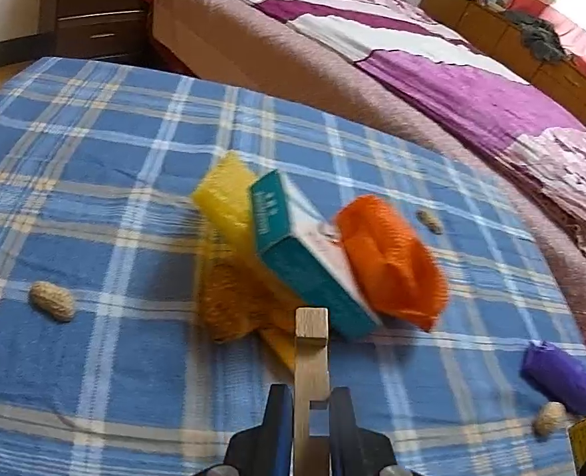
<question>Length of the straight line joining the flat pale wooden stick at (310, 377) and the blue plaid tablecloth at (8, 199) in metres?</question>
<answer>0.218 metres.</answer>
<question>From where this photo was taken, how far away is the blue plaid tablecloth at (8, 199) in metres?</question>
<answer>0.212 metres.</answer>
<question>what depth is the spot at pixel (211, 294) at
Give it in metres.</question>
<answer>0.186 metres.</answer>
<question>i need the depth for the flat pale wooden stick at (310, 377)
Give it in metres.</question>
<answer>0.124 metres.</answer>
